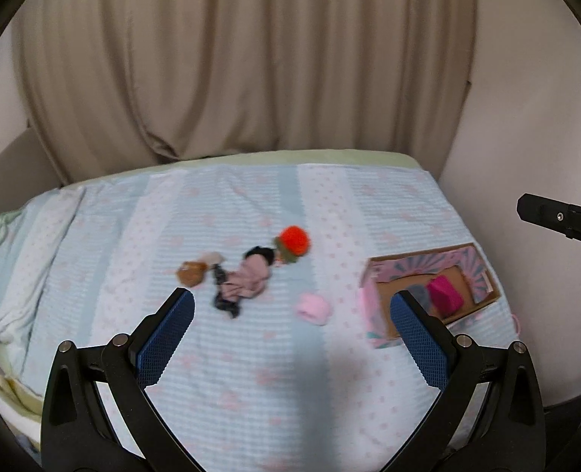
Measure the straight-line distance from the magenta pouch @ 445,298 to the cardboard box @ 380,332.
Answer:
approx. 7.4 inches
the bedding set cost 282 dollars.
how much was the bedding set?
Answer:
it cost 282 dollars.
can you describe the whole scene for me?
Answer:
it's a bed covered with a pale blue and white patterned sheet, with long beige curtains behind it. a handful of small plush-looking things lie near the middle, and an open box with a few colourful items inside sits on the right. two black gripper fingers with blue pads reach in from the bottom.
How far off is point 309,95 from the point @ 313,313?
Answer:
approx. 29.0 inches
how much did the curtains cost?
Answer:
can't tell from the photo
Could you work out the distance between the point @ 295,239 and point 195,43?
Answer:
approx. 27.8 inches
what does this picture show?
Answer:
a black gripper hangs over a bed with a few small soft-looking items and an open box on it, with curtains behind.
